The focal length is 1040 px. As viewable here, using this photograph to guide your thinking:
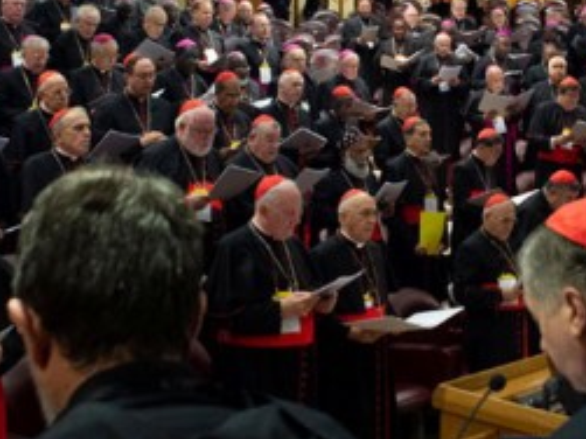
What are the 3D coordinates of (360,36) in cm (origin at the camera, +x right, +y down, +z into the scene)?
(82, -221, 1238)

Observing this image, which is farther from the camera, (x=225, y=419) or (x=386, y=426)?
(x=386, y=426)

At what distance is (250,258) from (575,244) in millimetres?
3859

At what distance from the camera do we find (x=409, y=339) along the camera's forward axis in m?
6.57

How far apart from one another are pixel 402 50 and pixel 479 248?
19.2 feet

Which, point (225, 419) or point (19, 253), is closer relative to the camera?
point (225, 419)

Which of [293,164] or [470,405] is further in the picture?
[293,164]

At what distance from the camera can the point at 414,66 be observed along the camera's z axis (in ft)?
38.4

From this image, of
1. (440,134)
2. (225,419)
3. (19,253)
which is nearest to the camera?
(225,419)

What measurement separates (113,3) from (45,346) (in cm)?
1079

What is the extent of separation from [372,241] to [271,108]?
3.01 metres

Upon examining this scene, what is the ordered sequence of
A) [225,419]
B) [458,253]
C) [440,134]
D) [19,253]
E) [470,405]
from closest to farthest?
[225,419] < [19,253] < [470,405] < [458,253] < [440,134]

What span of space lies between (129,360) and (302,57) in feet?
29.2

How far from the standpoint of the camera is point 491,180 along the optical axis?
9184 millimetres

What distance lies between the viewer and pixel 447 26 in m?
13.7

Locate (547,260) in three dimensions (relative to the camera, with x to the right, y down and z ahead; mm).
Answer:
(456, 73, 1841)

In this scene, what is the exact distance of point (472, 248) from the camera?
6.95m

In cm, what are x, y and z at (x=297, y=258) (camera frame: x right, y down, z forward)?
(3, 22, 587)

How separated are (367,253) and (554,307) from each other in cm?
453

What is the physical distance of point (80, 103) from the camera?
29.2 ft

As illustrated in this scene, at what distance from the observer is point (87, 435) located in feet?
3.51

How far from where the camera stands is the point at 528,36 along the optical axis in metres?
13.6

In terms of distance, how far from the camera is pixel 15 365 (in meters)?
4.74
